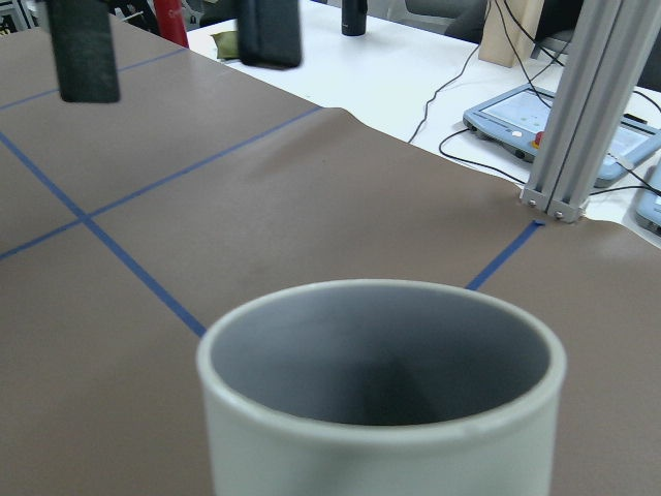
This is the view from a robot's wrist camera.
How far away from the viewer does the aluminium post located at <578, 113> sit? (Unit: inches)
Around 18.5 in.
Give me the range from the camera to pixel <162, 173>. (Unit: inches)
Estimated at 25.3 in.
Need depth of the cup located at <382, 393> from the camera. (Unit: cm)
The cup located at <382, 393> sits about 15.5 cm away.
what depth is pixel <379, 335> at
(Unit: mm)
Pixel <379, 335> sits about 151 mm away.
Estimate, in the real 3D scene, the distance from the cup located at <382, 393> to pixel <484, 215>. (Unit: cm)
Best guess: 44.4 cm.
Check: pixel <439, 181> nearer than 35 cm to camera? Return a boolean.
False
